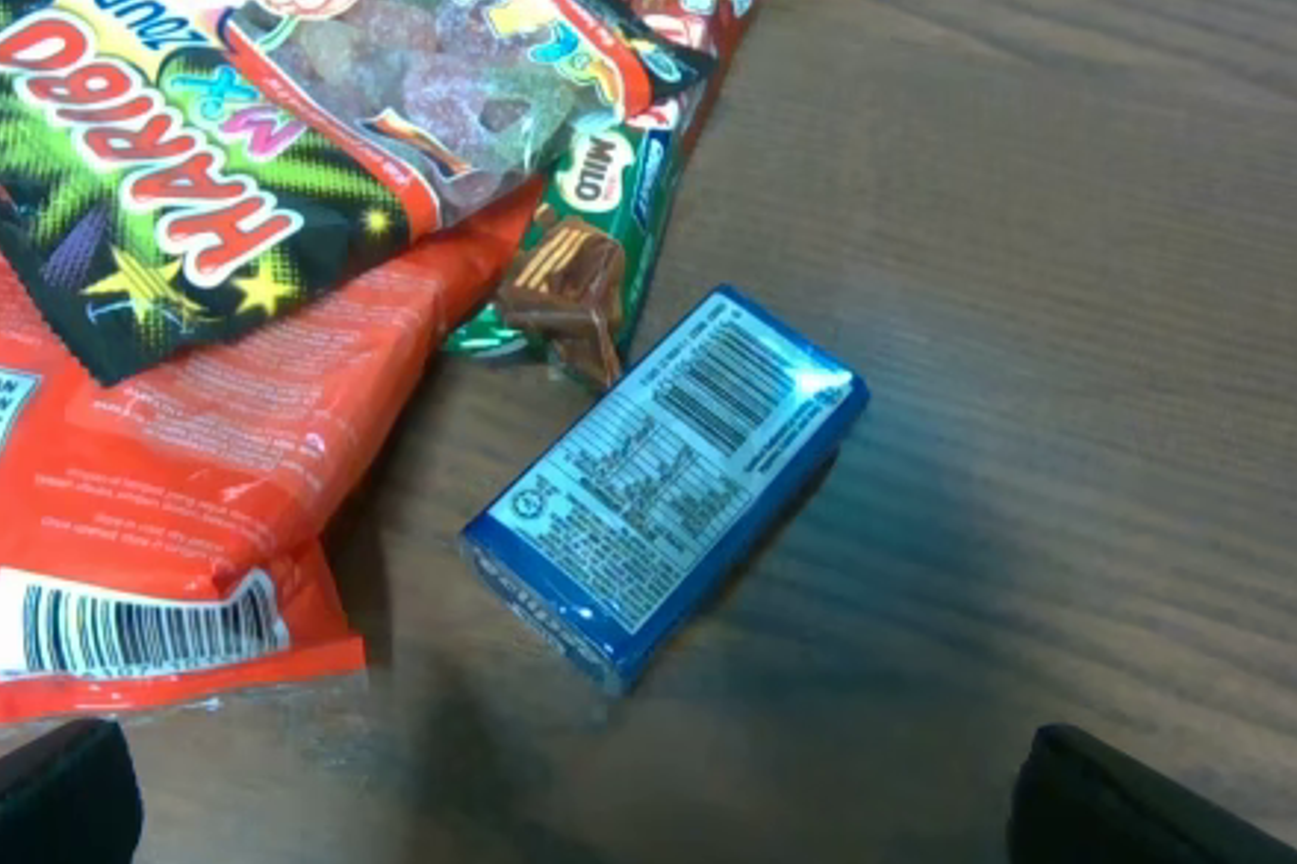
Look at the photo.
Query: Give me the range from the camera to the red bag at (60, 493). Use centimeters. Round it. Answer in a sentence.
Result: The camera is separated from the red bag at (60, 493) by 15 cm.
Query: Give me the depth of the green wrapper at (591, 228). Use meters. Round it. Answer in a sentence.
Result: Measured from the camera, the green wrapper at (591, 228) is 0.21 m away.
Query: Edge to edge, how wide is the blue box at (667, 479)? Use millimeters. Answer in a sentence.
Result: For the blue box at (667, 479), the width is 40 mm.
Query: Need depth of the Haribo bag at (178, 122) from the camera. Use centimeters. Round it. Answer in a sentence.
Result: Measured from the camera, the Haribo bag at (178, 122) is 20 cm away.
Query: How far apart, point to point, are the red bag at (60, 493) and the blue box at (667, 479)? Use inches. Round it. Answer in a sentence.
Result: The vector from the red bag at (60, 493) to the blue box at (667, 479) has a length of 4 in.
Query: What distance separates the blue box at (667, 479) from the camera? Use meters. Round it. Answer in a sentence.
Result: The camera sees the blue box at (667, 479) at a depth of 0.17 m.
